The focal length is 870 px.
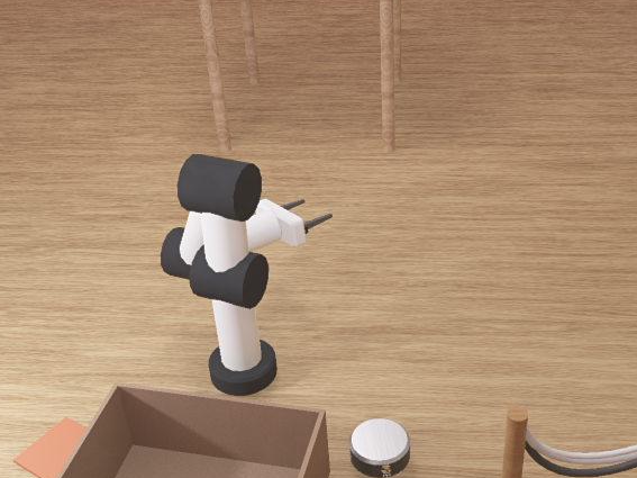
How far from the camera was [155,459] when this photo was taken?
1238 millimetres

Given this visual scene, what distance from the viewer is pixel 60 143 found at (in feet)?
6.860

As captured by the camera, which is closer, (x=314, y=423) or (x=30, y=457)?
(x=314, y=423)

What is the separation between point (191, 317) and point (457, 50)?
129.0 centimetres

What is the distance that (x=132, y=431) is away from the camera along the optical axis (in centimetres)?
124.7

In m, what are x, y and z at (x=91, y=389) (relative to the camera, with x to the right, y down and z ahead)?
(-0.357, 0.237, 1.370)

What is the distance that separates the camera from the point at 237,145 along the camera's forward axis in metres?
2.026

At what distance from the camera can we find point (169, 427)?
4.012ft

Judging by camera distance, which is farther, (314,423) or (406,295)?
(406,295)

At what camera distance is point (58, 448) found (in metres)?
1.264

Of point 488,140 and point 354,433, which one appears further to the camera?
point 488,140

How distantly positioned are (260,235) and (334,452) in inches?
15.41

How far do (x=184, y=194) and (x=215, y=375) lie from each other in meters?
0.314

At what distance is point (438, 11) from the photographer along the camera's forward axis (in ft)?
8.817

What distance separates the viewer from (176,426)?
1217 mm

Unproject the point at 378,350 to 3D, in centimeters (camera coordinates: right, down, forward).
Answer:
(9.7, 18.1, 140.4)

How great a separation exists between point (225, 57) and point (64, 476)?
1619 mm
